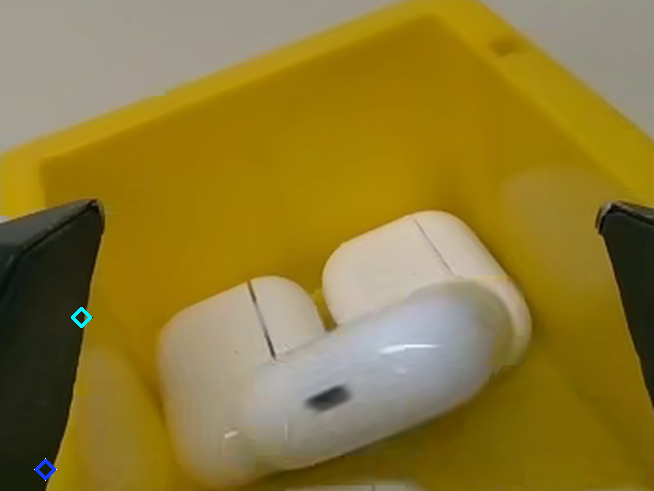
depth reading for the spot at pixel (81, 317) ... 9.4 centimeters
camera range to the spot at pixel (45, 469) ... 7.8 centimeters
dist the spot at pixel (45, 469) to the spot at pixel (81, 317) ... 2.1 centimeters
